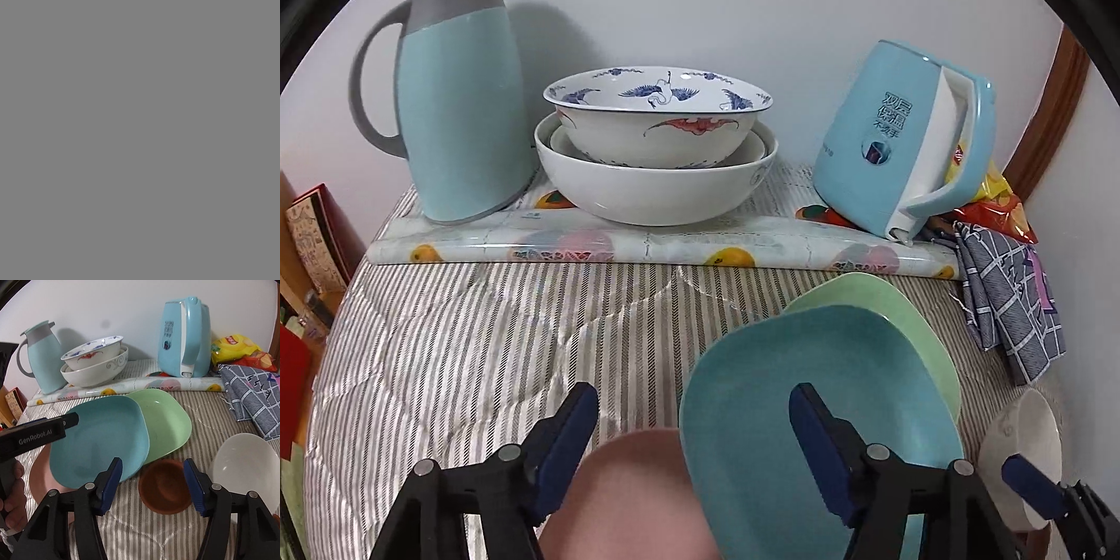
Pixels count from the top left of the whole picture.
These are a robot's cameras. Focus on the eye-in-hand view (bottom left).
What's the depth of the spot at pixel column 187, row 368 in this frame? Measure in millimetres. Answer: Depth: 275 millimetres.
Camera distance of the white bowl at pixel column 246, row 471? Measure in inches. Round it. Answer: About 6 inches.
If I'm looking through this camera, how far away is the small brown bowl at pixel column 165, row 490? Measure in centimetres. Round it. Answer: Roughly 16 centimetres.
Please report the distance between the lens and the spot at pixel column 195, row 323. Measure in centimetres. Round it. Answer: 17 centimetres.
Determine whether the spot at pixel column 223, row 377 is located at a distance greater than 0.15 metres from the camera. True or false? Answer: True.
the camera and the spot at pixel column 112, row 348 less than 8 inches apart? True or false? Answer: False.
